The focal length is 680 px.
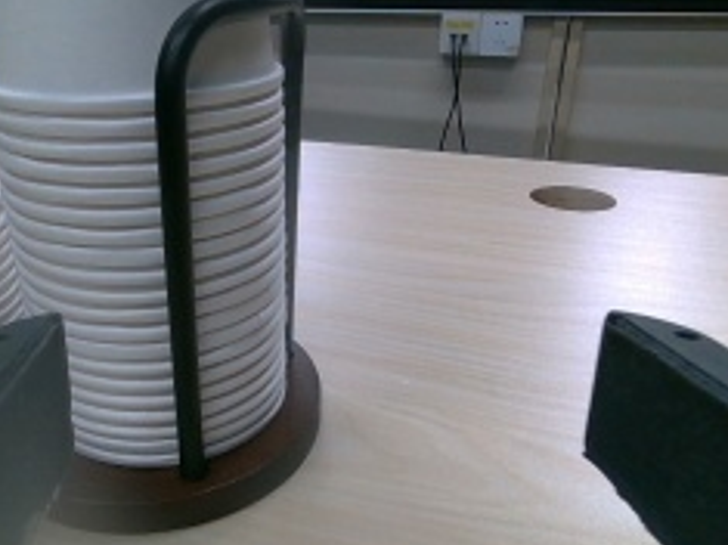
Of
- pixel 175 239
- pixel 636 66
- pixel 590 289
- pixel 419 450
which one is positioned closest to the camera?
pixel 175 239

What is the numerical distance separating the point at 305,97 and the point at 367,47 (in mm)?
212

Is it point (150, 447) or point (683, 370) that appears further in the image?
point (150, 447)

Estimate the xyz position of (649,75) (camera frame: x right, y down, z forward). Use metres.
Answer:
(0.595, -0.415, 1.543)

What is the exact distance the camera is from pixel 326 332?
0.891 feet

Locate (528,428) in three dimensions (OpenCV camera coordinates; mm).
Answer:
(51, 50, 221)

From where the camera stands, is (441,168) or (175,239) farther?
(441,168)

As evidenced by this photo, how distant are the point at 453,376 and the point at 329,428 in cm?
5.5

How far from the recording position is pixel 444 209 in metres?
0.412

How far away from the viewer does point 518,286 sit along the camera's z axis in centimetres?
31.9

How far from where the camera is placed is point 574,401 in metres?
0.236

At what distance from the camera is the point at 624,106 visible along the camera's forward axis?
5.186ft

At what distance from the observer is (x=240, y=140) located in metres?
0.155

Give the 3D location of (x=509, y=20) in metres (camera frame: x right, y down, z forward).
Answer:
(0.310, -0.551, 1.556)

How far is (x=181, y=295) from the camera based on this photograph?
0.150 m

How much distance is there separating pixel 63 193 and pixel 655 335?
0.391ft

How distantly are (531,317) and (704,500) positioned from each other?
22.1cm

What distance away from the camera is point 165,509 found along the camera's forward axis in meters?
0.166

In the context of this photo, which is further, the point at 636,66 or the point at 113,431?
the point at 636,66

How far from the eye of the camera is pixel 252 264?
0.170 metres

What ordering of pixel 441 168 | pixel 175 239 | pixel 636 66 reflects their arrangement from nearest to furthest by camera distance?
1. pixel 175 239
2. pixel 441 168
3. pixel 636 66

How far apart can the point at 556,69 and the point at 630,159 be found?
10.30 inches

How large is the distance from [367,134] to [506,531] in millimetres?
1672
